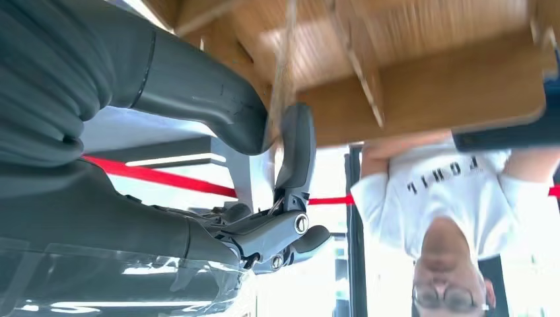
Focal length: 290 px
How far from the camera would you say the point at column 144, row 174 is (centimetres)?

91.0 centimetres

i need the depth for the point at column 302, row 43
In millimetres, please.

226 millimetres

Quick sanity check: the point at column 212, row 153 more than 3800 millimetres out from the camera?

no

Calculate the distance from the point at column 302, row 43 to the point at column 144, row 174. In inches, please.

32.6 inches

